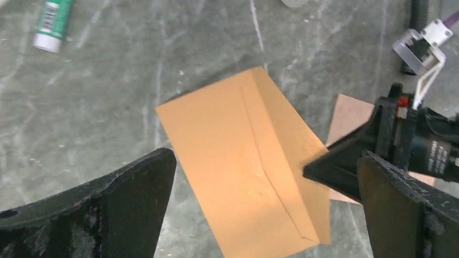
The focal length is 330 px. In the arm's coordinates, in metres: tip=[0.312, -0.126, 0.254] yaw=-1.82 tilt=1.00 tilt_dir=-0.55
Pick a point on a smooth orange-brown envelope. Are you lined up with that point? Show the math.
Smooth orange-brown envelope: pixel (244, 141)
Going straight down, the gripper lands at: (182, 141)
Error right in the image ≈ 0.061 m
Error up in the image ≈ 0.000 m
Image right, in the arm's axes = (cos(yaw), sin(yaw)) = (cos(-1.82), sin(-1.82)) = (-0.247, -0.969)
Image up, in the arm's axes = (-sin(yaw), cos(yaw)) = (0.969, -0.247)
Move = error right × image right + error up × image up = 0.061 × (-0.247, -0.969) + 0.000 × (0.969, -0.247) = (-0.015, -0.059) m
Target = tip + move = (0.312, -0.126) + (-0.015, -0.059) = (0.297, -0.185) m
Length of the move = √((-0.015)² + (-0.059)²) = 0.061 m
Lined up (within 0.02 m)? 0.061 ≥ 0.02, so no
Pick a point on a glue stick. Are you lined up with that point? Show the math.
Glue stick: pixel (51, 33)
Going straight down, the gripper lands at: (182, 141)
Error right in the image ≈ -0.123 m
Error up in the image ≈ 0.100 m
Image right, in the arm's axes = (cos(yaw), sin(yaw)) = (cos(-1.82), sin(-1.82)) = (-0.247, -0.969)
Image up, in the arm's axes = (-sin(yaw), cos(yaw)) = (0.969, -0.247)
Move = error right × image right + error up × image up = -0.123 × (-0.247, -0.969) + 0.100 × (0.969, -0.247) = (0.127, 0.094) m
Target = tip + move = (0.312, -0.126) + (0.127, 0.094) = (0.439, -0.032) m
Length of the move = √(0.127² + 0.094²) = 0.158 m
Lined up (within 0.02 m)? 0.158 ≥ 0.02, so no
